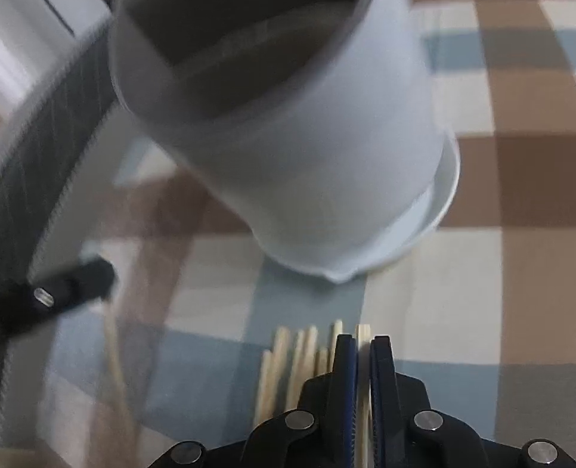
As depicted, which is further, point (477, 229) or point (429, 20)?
point (429, 20)

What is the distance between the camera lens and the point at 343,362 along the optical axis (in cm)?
9.8

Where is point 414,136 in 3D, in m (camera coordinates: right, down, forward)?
(0.044, -0.035, 0.123)

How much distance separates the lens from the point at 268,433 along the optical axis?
7.2 cm

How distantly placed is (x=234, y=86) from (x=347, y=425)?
10.2 centimetres

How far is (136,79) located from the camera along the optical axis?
12.6cm

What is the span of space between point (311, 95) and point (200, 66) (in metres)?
0.048

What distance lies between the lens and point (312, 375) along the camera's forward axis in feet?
0.504

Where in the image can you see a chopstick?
[364, 434]

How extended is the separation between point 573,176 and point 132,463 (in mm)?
297

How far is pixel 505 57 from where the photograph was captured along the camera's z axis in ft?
0.667

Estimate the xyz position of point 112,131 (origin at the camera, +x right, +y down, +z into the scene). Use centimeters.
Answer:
(-29.9, -16.9, 54.9)

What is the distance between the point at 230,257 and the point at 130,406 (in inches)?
4.64

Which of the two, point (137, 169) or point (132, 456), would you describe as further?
point (137, 169)

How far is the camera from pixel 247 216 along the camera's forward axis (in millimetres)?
145

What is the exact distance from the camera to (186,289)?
22.5cm

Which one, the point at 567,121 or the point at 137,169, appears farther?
the point at 137,169

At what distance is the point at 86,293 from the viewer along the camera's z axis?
139 mm
